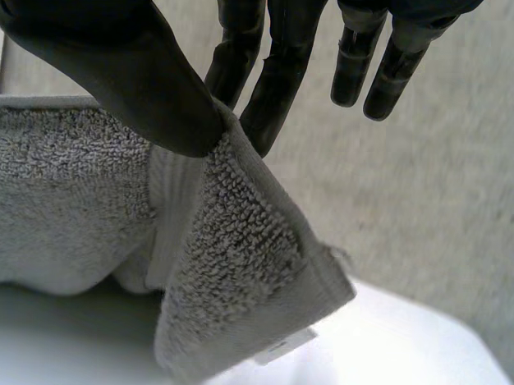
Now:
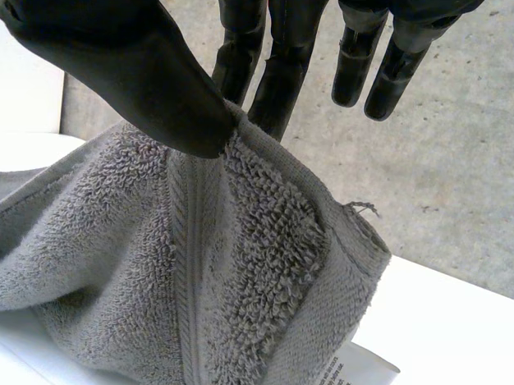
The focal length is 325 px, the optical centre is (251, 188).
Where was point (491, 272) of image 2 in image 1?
[418, 285]
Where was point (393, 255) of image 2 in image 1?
hidden
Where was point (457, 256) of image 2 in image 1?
[389, 271]
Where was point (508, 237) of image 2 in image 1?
[432, 253]
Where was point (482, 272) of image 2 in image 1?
[410, 285]
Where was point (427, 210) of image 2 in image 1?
[362, 227]
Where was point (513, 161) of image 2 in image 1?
[436, 184]
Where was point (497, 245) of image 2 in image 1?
[422, 261]
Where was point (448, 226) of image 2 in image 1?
[381, 243]
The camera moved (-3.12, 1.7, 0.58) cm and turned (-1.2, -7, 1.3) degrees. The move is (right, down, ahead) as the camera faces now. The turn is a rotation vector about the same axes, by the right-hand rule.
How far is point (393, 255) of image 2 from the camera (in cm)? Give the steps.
Match in image 1: hidden, so can't triangulate
Estimated depth ≈ 63.1 cm
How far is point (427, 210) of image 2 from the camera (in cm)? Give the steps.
Match in image 1: (362, 227)
Lens distortion: small
Corrected for the turn = (362, 227) rotated by (1.2, 7, -1.3) degrees = (409, 219)
Parallax in x = 409 − 427 = -18 px
Pixels from centre = 409 − 251 = 158 px
Depth = (focal length × move right − pixels from centre × move ahead) ÷ parallax = (325 × (-3.12) − 158 × 0.58) ÷ (-18) = (-1014 − 91.64) ÷ (-18) = -1105.64 ÷ (-18) = 61.4 cm
